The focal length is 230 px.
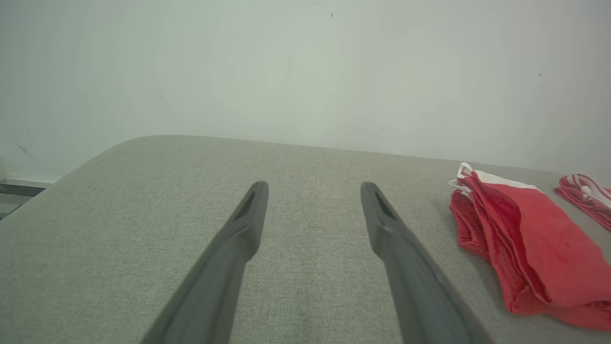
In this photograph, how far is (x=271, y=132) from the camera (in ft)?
2.095

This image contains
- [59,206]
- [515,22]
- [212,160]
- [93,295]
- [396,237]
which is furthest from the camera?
[515,22]

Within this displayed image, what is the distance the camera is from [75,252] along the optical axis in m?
0.208

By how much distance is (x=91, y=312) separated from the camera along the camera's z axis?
0.553ft

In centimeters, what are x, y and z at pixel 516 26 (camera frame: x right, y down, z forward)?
(49.7, -36.8, 51.8)

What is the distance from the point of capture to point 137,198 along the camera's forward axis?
27.5cm

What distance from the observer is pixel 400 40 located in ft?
1.756

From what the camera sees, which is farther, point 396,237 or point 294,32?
point 294,32

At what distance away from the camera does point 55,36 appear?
0.500 meters

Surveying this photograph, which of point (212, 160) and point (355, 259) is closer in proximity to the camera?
point (355, 259)

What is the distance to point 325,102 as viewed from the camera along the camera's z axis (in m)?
0.603

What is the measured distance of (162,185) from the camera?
301 millimetres

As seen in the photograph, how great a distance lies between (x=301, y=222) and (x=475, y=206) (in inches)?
7.61

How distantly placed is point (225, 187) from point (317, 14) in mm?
449

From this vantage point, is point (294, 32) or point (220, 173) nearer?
point (220, 173)

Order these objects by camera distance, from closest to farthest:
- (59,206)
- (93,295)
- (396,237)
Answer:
(396,237) < (93,295) < (59,206)

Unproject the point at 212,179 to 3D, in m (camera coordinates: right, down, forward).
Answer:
(-0.130, -0.003, 0.319)

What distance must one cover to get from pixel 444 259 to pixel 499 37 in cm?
60.8

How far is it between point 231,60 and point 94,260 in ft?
1.640

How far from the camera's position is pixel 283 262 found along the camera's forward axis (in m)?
0.218

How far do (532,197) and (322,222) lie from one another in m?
0.250

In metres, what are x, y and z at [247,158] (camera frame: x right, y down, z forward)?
(-0.098, -0.038, 0.380)

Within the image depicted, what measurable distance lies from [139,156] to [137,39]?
1.137 ft
